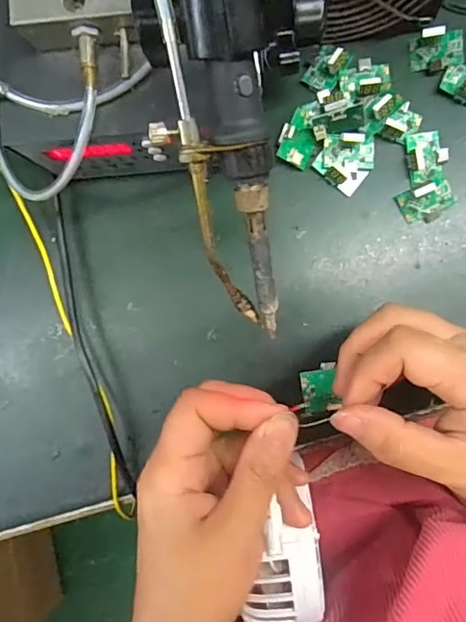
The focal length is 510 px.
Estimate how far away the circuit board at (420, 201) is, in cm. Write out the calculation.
Endpoints: (400, 212), (452, 193)
True size ≈ 3.4 cm
Size in the image = √((452 - 400)² + (212 - 193)²) = 55 px
Depth = focal length · true size / size in the image = 510 · 3.4 / 55 = 31.5 cm
